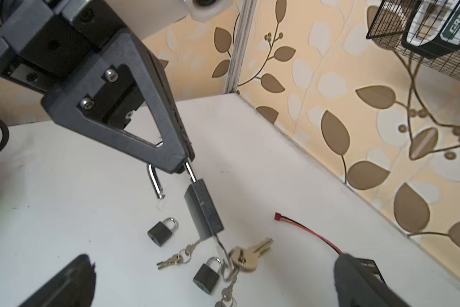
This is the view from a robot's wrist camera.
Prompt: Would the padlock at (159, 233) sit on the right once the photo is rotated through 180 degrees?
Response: Yes

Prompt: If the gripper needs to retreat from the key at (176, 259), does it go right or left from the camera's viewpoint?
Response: Right

